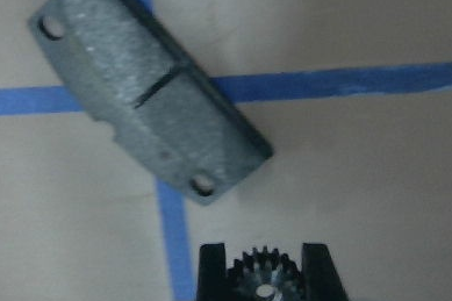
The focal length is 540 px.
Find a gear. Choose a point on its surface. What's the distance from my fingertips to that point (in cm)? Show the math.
Where the fingertips would meet: pixel (263, 276), depth ≈ 16.0 cm
Gear: pixel (266, 281), depth ≈ 13.7 cm
Forward = object depth - fingertip depth = 13.7 - 16.0 = -2.3 cm
Right of the fingertips ≈ -0.1 cm
Down from the fingertips ≈ -0.7 cm
Straight-line distance = sqrt(forward^2 + right^2 + down^2) = sqrt((-2.3)^2 + (-0.1)^2 + (-0.7)^2) = 2.4 cm
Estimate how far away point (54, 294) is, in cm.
21.7
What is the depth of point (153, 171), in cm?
19.8
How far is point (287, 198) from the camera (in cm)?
19.8
